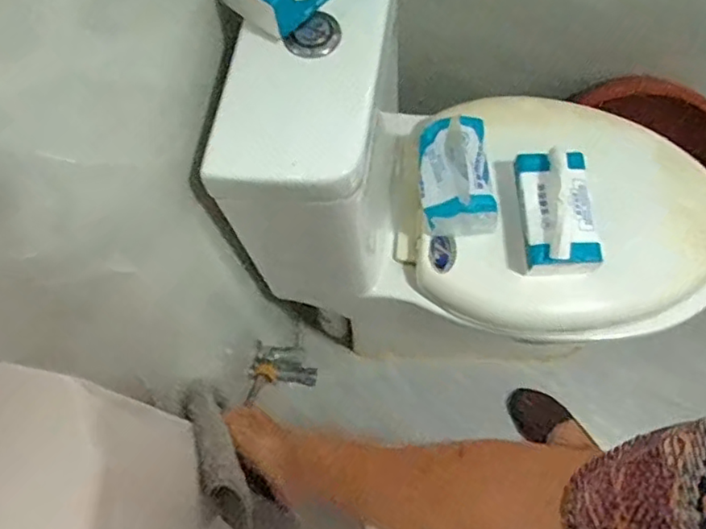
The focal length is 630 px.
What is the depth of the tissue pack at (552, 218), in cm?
82.4
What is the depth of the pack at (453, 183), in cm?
84.1
